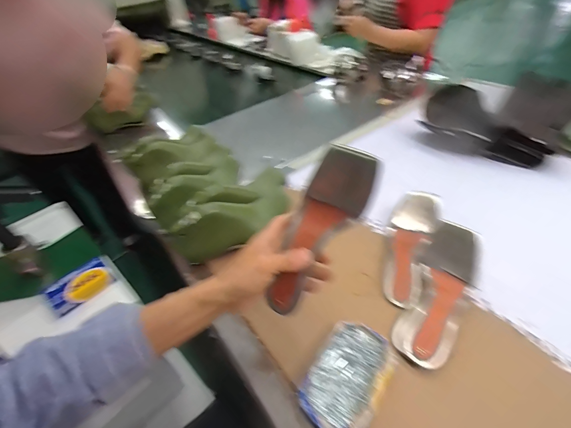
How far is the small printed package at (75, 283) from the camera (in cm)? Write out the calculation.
Edges: (49, 306), (110, 268)
Actual size ≈ 14.6 cm
Apparent size = √((110 - 49)² + (306 - 268)²) = 72 px
Focal length ≈ 280 px
Depth = focal length · actual size / apparent size = 280 · 14.6 / 72 = 56.8 cm
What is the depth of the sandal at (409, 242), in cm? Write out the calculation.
Edges: (423, 192), (390, 303)
Actual size ≈ 19.5 cm
Apparent size = √((423 - 390)² + (303 - 192)²) = 116 px
Depth = focal length · actual size / apparent size = 280 · 19.5 / 116 = 47.1 cm
